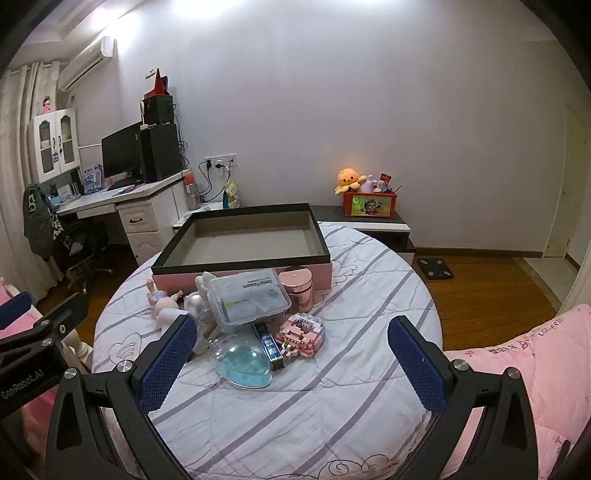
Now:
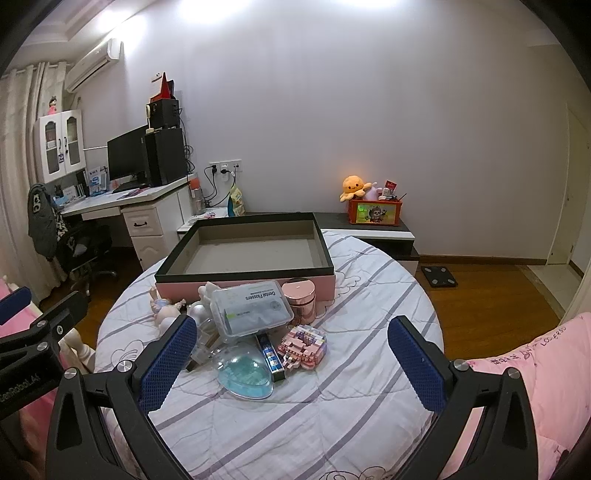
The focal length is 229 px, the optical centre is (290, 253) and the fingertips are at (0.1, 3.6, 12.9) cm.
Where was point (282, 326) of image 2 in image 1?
[280, 314]
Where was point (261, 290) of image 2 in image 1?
[258, 278]
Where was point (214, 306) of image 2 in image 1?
[212, 295]
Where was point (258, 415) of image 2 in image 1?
[258, 405]
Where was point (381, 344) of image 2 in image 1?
[380, 331]
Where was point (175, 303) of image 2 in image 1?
[172, 295]
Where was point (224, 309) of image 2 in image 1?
[222, 297]
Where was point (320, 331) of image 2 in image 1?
[318, 318]
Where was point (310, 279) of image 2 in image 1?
[307, 267]
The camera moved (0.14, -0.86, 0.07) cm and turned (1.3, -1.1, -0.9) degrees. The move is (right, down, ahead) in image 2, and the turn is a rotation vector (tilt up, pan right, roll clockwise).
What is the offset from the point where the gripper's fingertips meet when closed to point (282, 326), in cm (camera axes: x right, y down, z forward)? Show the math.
Same point in image 1: (280, 314)
Lens distortion: small
Without the rotation = (280, 314) rotated by (-1.3, 1.1, 0.9) degrees = (283, 319)
Disparity in y = 319 − 326 = -7 px, too small to triangulate
Estimated depth ≈ 26.5 cm
Right of the camera ≈ -0.9 cm
Down from the camera ≈ 8.8 cm
Offset = (right, down, depth) − fingertips = (-0.9, 8.8, 26.5) − (0.1, 3.6, 12.9) = (-1.0, 5.2, 13.6) cm
Between the fingers? no
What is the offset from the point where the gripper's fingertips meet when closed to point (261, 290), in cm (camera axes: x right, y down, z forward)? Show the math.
Same point in image 1: (258, 278)
Lens distortion: small
Without the rotation = (258, 278) rotated by (-1.3, 1.1, 0.9) degrees = (262, 283)
Disparity in y = 283 − 290 = -7 px, too small to triangulate
Estimated depth ≈ 27.6 cm
Right of the camera = (x − centre x) × depth ÷ focal length = (261 − 290) × 27.6 ÷ 229 = -3.5 cm
Down from the camera = (y − centre y) × depth ÷ focal length = (290 − 253) × 27.6 ÷ 229 = 4.5 cm
Offset = (right, down, depth) − fingertips = (-3.5, 4.5, 27.6) − (0.1, 3.6, 12.9) = (-3.6, 0.9, 14.7) cm
Between the fingers? no
